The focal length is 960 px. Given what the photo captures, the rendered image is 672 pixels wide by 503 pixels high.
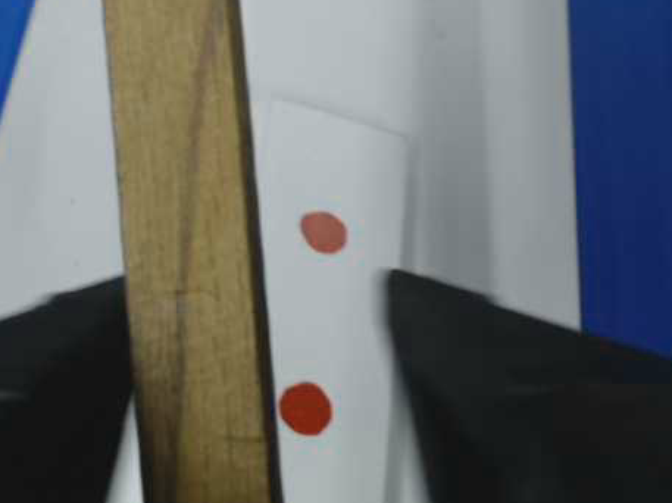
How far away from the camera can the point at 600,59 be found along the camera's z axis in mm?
420

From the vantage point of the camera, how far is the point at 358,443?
299 millimetres

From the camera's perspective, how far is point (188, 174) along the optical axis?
0.117m

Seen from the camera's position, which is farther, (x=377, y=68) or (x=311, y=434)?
(x=377, y=68)

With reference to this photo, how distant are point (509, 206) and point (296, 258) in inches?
3.86

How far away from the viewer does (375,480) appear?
0.298 metres

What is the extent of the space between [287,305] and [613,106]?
0.187 meters

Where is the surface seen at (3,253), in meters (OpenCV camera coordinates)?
(-0.103, 0.001, 0.291)

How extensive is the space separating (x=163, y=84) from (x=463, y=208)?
253 millimetres

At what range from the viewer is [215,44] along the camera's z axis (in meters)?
0.116

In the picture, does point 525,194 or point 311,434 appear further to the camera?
point 525,194

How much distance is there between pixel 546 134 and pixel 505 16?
0.057 meters

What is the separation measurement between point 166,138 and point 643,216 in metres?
0.311

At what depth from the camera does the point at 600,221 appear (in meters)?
0.383

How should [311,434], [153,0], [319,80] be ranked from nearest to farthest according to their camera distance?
[153,0] < [311,434] < [319,80]

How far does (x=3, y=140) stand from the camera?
30.6 cm

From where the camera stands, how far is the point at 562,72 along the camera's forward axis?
1.335 ft

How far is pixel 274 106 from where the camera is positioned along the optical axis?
13.27 inches

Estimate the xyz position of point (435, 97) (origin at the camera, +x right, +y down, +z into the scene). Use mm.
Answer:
(39, -60, 377)

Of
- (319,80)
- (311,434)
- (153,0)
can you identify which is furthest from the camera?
(319,80)

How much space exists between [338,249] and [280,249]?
0.021 meters

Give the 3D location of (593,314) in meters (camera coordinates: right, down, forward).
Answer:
(0.096, 0.023, 0.363)

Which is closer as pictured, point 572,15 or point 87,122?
point 87,122
